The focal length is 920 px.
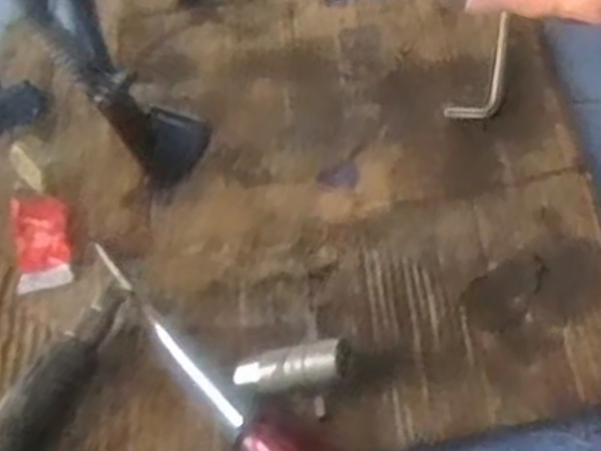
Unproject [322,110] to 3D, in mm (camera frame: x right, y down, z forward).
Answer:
(19, -88, 725)

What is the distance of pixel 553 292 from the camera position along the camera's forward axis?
23.28 inches

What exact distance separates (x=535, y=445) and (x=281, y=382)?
153 mm

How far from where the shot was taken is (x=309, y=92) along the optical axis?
73.7cm

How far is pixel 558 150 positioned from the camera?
0.654 m

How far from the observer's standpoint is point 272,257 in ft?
2.152

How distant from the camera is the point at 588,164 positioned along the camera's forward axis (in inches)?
25.40

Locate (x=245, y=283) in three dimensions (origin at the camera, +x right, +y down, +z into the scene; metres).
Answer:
(-0.031, 0.036, 0.652)

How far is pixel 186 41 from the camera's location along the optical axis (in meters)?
0.791

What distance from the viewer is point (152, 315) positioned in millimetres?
654

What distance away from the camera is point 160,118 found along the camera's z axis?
677 mm

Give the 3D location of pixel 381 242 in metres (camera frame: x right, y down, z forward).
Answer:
(0.057, 0.011, 0.641)

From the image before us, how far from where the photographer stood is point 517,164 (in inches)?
25.74

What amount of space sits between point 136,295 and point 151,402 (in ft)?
0.248
